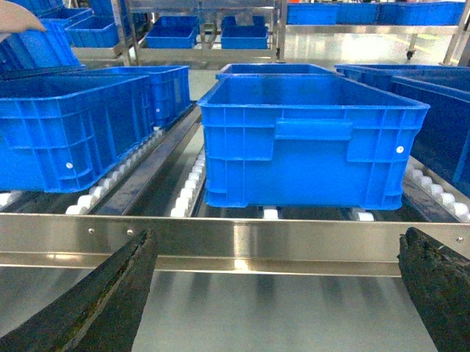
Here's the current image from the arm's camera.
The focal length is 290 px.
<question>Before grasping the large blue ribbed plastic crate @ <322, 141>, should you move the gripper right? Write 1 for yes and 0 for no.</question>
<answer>1</answer>
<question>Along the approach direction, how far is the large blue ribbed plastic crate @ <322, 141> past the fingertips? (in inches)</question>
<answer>roughly 12.2 in</answer>
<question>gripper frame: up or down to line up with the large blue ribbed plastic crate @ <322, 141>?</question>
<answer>down</answer>
